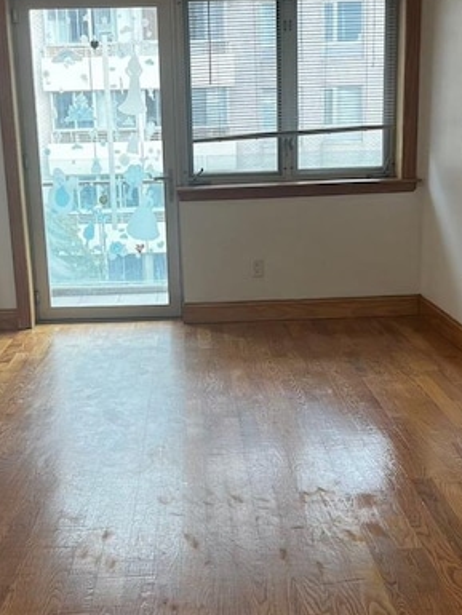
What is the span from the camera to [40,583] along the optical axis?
260 centimetres

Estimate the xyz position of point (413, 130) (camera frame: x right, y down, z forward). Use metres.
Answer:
(1.12, -1.08, 6.07)

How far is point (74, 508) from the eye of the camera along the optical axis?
10.3ft

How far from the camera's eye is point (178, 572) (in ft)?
8.67

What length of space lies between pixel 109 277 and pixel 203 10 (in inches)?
68.7

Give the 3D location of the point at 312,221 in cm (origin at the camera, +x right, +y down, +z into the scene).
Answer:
(52, -54, 616)

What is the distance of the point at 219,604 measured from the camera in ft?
8.04

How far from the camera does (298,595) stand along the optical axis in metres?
2.49

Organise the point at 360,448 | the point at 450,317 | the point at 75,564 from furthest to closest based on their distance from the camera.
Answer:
the point at 450,317 → the point at 360,448 → the point at 75,564

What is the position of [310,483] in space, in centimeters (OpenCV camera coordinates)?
(28, 62, 332)

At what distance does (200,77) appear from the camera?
6.10 m

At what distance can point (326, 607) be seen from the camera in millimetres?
2419

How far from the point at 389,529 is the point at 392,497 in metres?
0.27

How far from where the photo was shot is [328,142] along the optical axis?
619cm

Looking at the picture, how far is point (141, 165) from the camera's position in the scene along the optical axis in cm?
620

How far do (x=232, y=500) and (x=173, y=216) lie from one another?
10.9 ft

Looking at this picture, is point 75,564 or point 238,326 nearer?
point 75,564

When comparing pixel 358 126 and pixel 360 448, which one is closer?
pixel 360 448

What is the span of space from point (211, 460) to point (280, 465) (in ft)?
0.88

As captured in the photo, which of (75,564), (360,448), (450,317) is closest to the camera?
(75,564)

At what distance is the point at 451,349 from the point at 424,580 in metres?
2.86

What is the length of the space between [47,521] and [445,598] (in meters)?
1.30

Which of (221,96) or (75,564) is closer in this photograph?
(75,564)
